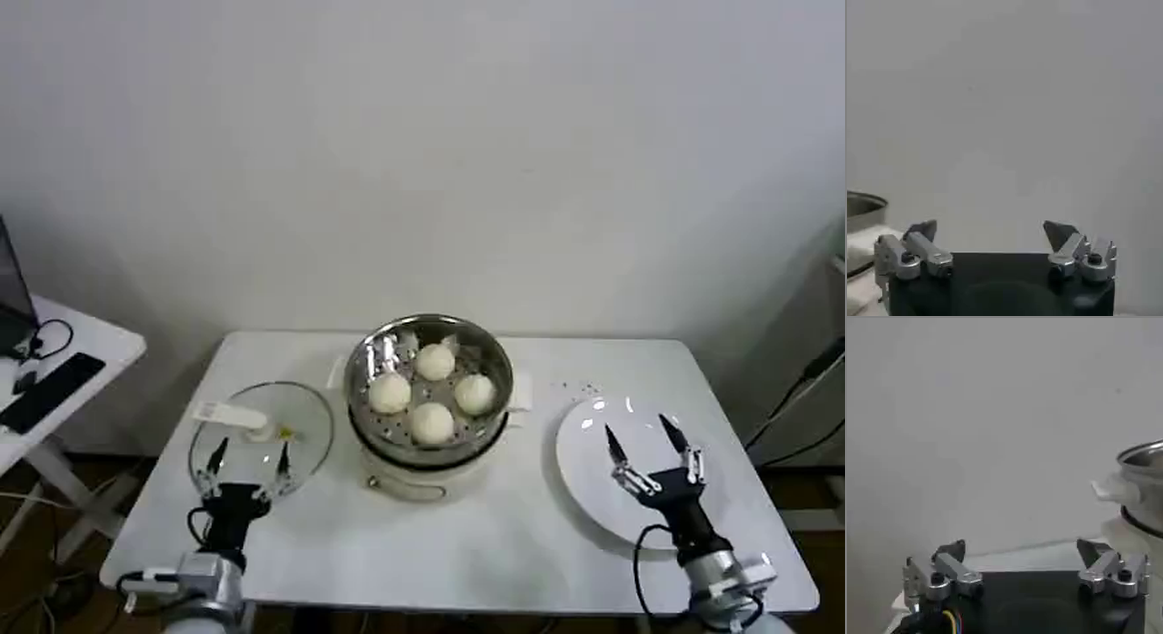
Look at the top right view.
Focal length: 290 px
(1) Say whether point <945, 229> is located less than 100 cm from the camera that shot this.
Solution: yes
